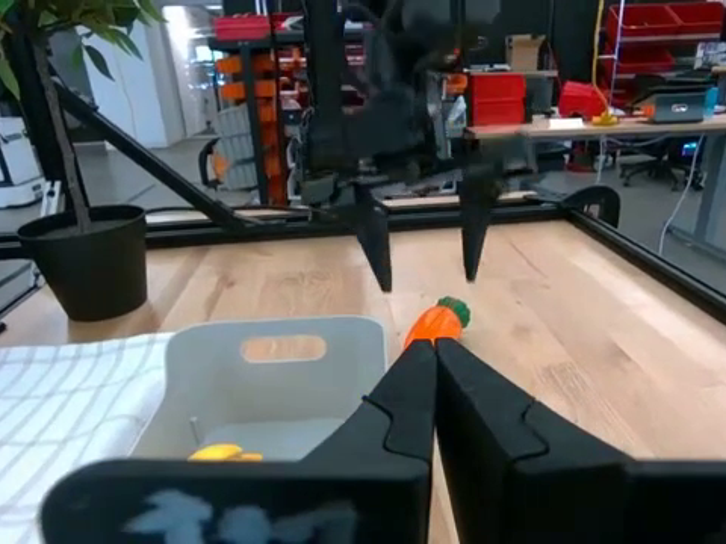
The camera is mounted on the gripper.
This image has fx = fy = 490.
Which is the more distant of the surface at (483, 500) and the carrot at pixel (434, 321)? I think the carrot at pixel (434, 321).
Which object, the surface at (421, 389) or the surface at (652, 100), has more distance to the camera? The surface at (652, 100) is the farther one.
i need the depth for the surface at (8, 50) About 41.6 centimeters from the camera.
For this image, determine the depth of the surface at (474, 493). Estimated at 7.2 centimeters.
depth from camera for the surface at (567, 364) Maybe 38.5 centimeters.
